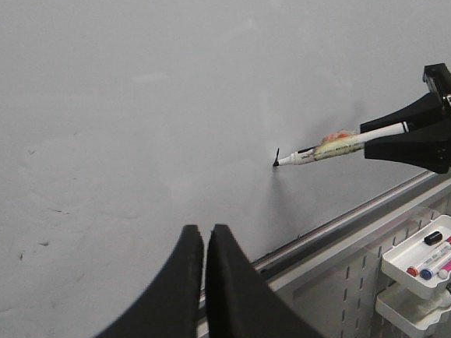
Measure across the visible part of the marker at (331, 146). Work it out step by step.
Physical size ≈ 12.9 cm
Endpoints: (275, 159), (408, 130)
Apparent size = √((408 − 275)² + (159 − 130)²) = 136 px
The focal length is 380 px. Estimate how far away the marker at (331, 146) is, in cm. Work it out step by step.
Depth = focal length × physical size / apparent size = 380 × 12.9 / 136 = 36.0 cm
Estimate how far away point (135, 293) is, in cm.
35.1
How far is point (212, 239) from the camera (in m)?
0.102
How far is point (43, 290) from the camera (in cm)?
29.9
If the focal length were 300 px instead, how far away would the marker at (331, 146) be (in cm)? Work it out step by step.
Depth = focal length × physical size / apparent size = 300 × 12.9 / 136 = 28.5 cm
